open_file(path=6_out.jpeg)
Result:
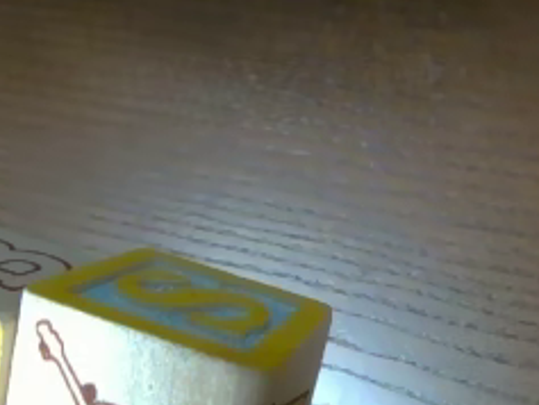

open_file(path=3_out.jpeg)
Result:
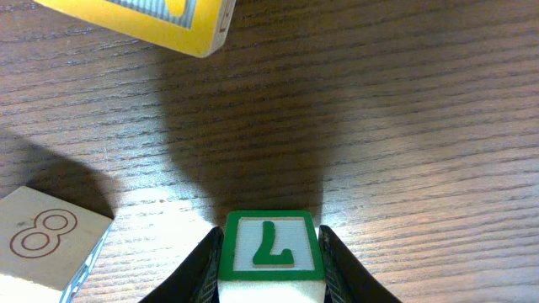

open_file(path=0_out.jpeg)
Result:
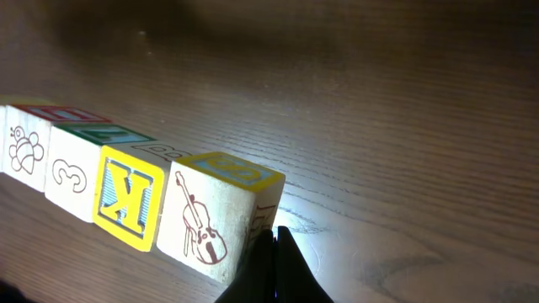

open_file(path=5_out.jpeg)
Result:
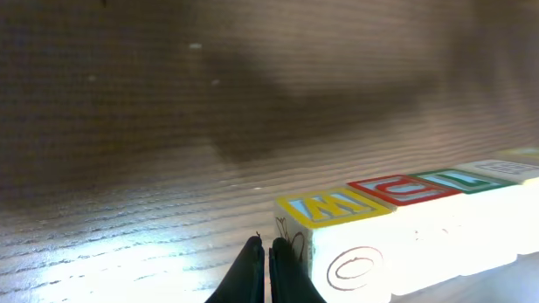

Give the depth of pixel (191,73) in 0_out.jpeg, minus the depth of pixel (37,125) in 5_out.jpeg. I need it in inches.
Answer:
4.8 inches.
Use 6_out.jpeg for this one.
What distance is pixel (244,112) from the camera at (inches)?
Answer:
8.6 inches.
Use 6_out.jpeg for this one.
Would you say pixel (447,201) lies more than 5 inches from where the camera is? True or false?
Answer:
True.
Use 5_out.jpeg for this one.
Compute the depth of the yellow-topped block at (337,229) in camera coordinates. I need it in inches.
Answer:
3.1 inches.
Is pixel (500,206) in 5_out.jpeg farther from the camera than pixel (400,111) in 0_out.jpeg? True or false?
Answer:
False.
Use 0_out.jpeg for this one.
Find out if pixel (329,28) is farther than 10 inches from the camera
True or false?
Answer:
False.
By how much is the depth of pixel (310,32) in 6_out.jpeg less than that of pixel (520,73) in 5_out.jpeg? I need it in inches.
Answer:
3.1 inches.
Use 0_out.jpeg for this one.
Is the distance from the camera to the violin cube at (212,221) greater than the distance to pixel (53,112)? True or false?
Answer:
False.
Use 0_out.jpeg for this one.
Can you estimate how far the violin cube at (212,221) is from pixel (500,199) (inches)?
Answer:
8.1 inches.
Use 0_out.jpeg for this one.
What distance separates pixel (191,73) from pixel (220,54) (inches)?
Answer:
1.2 inches.
